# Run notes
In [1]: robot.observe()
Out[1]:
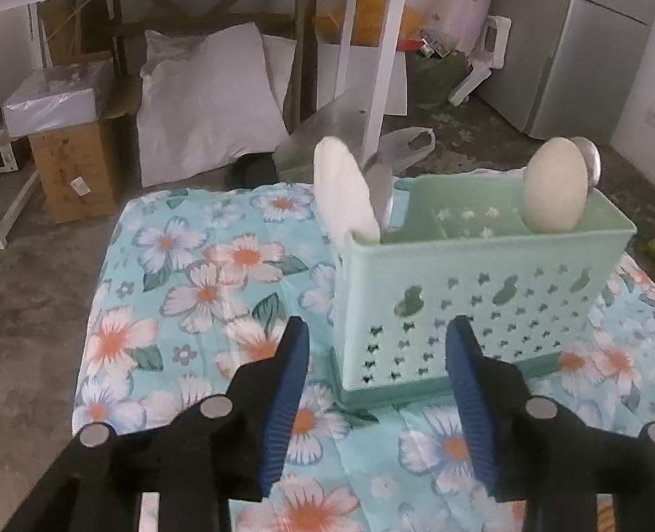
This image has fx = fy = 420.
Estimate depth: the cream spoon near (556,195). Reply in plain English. Its depth is about 7.7 in.
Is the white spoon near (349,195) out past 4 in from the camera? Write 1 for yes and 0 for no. 1
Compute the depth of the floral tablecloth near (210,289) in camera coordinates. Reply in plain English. Maybe 12.8 in.
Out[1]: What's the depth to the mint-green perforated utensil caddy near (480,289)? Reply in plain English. Somewhere near 8.3 in.
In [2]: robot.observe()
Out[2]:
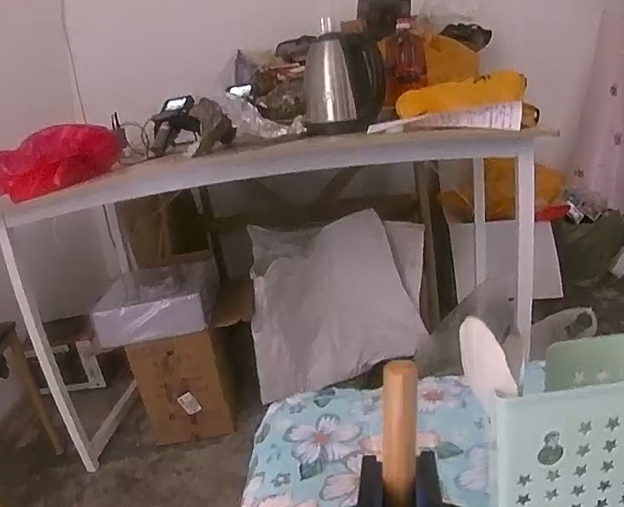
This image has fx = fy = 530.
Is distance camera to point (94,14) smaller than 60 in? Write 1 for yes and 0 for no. 0
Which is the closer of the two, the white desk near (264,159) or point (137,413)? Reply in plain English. Pretty sure it's the white desk near (264,159).
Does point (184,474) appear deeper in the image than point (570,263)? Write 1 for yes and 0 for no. 0
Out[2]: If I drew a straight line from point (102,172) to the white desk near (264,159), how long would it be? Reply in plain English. Roughly 17.3 in in a straight line.
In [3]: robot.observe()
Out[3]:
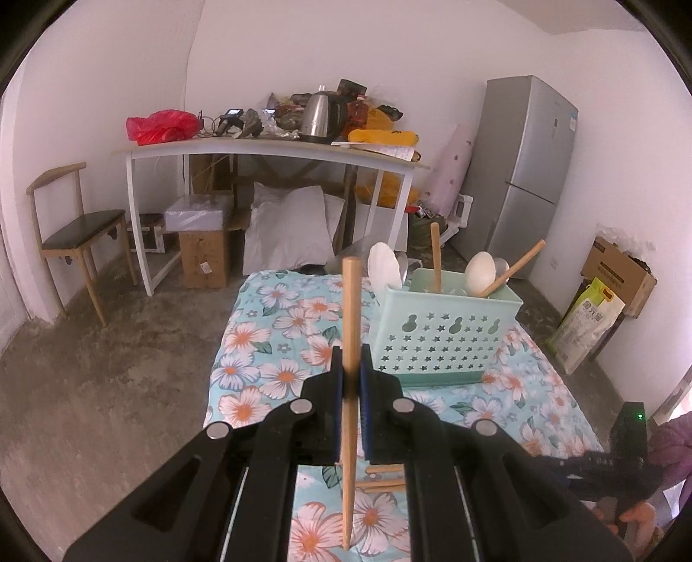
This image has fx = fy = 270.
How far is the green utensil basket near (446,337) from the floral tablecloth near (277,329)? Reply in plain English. Just about 8.8 in.
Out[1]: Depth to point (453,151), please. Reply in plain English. Looks like 61.1 in.
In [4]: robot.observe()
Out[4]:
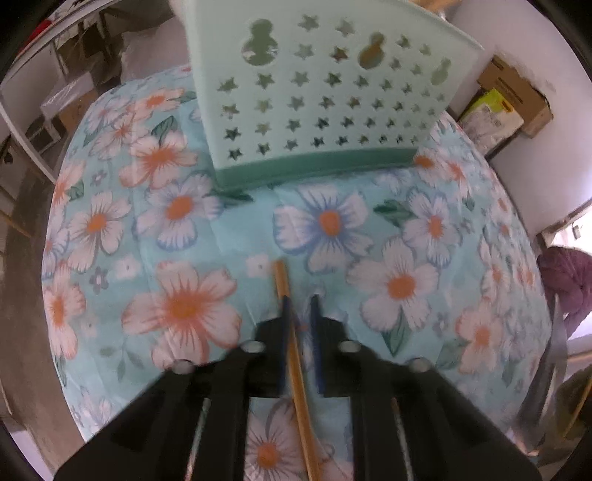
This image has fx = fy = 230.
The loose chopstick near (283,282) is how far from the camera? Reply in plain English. It's roughly 5.0 in from the lens.
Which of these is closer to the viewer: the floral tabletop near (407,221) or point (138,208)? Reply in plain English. It looks like point (138,208) is nearer.
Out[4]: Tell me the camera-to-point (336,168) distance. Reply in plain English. 6.2 in, roughly.
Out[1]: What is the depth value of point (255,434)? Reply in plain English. Point (255,434) sits about 3.0 in away.
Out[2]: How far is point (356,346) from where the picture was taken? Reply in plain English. Around 58.3 in.
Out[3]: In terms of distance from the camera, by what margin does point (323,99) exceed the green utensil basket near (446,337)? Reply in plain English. 19.5 in more distance.
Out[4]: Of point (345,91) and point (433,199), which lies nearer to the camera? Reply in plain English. It's point (345,91).
